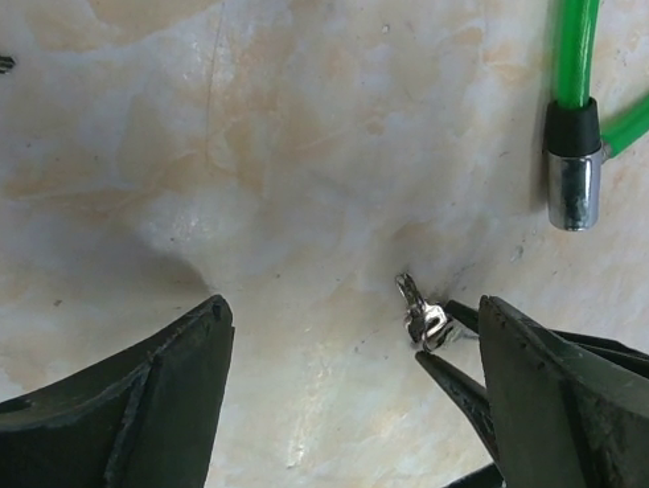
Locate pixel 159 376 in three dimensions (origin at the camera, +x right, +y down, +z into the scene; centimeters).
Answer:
(-3.1, 2.5, 9.8)

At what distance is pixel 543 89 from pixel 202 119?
142mm

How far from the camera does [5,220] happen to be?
4.55 inches

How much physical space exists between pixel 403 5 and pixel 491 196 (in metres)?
0.094

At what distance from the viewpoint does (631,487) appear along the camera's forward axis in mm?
63

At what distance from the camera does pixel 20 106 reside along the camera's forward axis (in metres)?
0.108

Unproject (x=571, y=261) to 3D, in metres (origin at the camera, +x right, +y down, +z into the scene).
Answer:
(0.141, 0.010, 0.286)

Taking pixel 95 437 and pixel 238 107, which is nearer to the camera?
pixel 95 437

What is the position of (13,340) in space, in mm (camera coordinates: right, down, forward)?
(-75, 23, 128)

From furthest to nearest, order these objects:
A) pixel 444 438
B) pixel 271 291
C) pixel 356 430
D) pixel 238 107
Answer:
pixel 444 438 > pixel 356 430 > pixel 271 291 > pixel 238 107

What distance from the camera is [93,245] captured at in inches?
5.08

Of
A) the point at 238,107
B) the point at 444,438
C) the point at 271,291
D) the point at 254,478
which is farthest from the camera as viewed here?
the point at 444,438

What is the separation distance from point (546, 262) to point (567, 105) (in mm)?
97

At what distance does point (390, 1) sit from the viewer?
146 mm

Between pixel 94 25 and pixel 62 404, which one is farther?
pixel 94 25

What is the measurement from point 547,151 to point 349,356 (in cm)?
12.1

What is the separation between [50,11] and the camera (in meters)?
0.104

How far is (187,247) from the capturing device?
0.144 m

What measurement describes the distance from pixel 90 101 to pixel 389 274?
12.1 cm

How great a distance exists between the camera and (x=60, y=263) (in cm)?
12.6

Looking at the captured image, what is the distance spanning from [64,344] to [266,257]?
0.059 meters

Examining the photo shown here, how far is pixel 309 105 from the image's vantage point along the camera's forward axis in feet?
0.479

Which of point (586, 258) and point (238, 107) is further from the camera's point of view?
point (586, 258)
